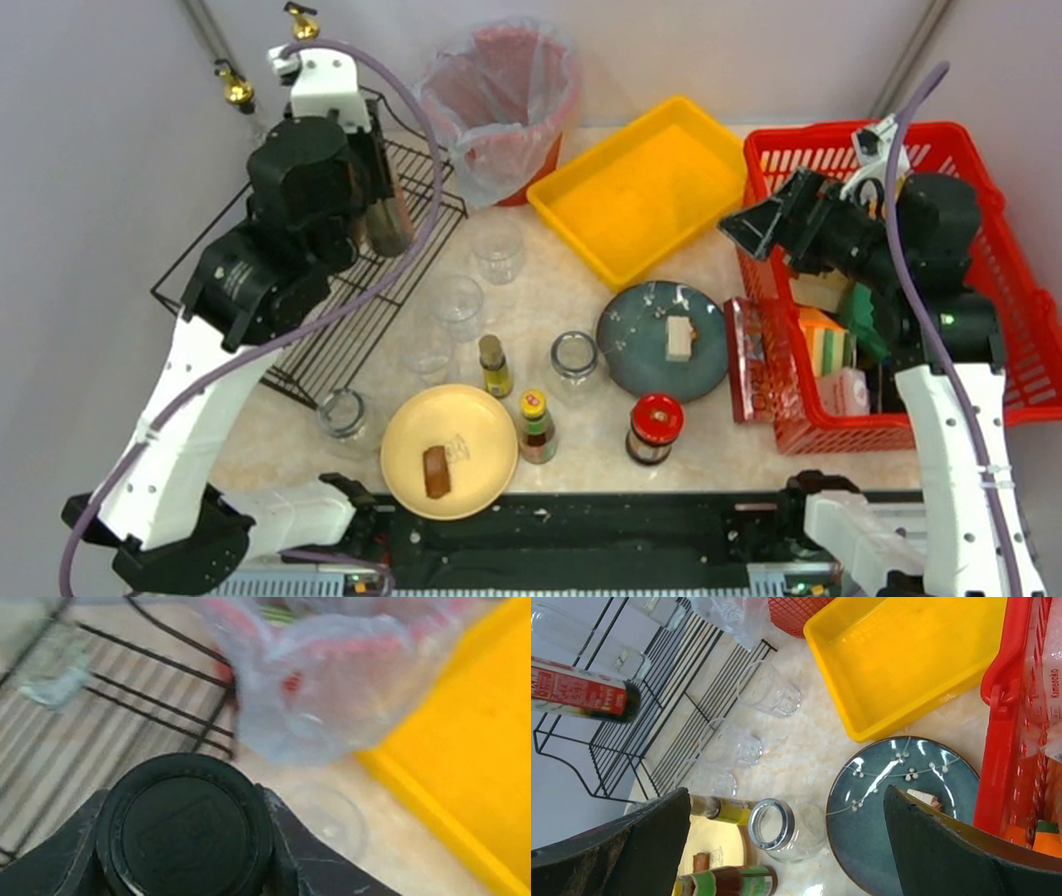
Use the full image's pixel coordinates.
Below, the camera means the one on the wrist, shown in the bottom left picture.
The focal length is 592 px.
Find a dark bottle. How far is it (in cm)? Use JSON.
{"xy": [183, 845], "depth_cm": 10.1}
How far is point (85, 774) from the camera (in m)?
0.623
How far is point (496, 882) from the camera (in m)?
0.513
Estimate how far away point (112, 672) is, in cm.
68.9
